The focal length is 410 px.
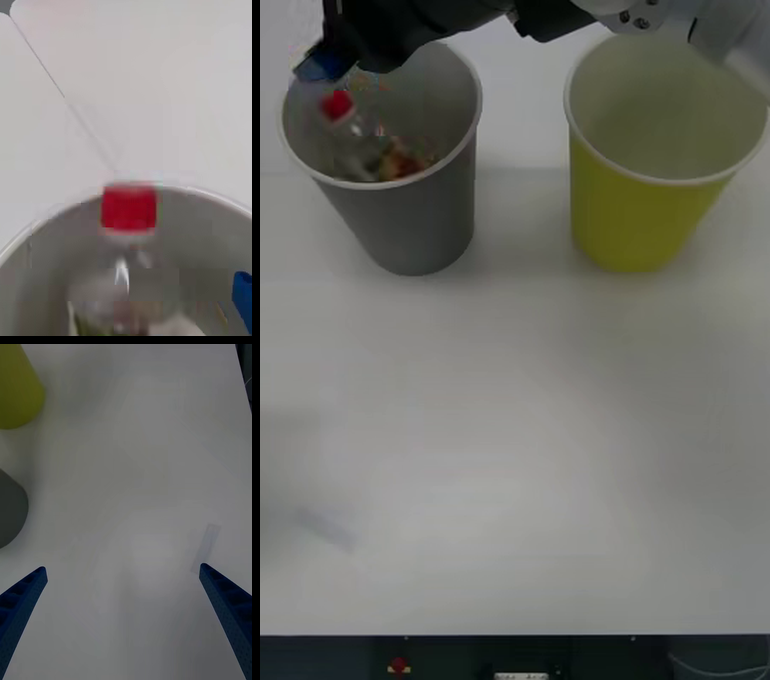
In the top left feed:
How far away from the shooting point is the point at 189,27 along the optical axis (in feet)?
2.087

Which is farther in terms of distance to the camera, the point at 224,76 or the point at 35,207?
the point at 224,76

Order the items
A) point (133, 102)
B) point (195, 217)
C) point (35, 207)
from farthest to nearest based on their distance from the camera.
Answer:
point (133, 102) > point (35, 207) > point (195, 217)

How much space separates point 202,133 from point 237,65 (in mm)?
131

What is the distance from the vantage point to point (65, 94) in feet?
1.897

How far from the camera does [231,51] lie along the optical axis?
1.984ft

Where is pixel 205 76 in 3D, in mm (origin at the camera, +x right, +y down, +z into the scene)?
(113, -131, 584)

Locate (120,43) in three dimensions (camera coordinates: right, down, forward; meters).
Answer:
(-0.009, -0.193, 0.625)

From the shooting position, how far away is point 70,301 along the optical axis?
307 mm

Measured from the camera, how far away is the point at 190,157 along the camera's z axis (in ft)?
1.700

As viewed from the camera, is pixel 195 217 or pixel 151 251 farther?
pixel 151 251

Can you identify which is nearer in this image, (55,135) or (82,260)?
(82,260)

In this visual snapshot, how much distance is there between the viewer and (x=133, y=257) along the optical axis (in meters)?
0.306

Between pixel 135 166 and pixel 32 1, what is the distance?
1.243 ft

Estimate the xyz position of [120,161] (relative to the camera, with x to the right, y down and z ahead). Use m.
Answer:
(-0.008, -0.009, 0.519)

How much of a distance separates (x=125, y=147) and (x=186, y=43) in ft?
0.681

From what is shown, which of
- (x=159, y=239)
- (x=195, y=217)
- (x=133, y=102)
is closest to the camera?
(x=195, y=217)

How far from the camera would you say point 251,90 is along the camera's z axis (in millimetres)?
566

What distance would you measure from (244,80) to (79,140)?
0.247m

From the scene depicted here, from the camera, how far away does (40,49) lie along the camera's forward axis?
0.628 metres

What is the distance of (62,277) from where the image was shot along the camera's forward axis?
0.956 feet

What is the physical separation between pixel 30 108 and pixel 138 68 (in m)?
0.169

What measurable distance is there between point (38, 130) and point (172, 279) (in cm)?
30.9
